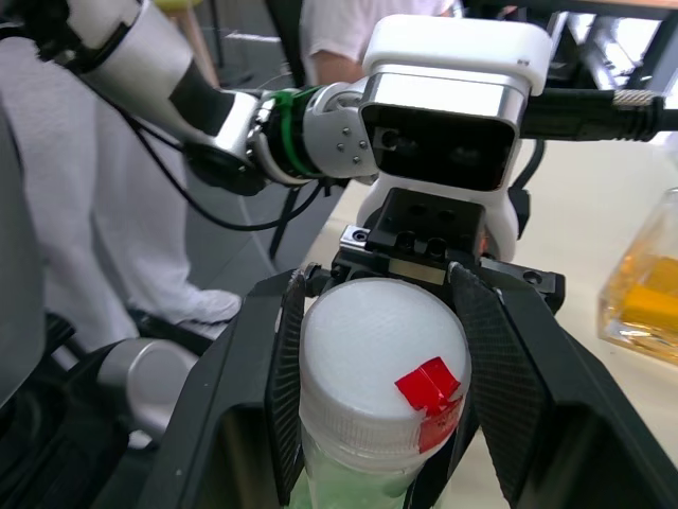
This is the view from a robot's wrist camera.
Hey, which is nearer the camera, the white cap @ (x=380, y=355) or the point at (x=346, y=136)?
white cap @ (x=380, y=355)
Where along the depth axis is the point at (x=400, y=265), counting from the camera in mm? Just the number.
130
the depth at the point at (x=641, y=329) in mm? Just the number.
303
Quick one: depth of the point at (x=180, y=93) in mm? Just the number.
271
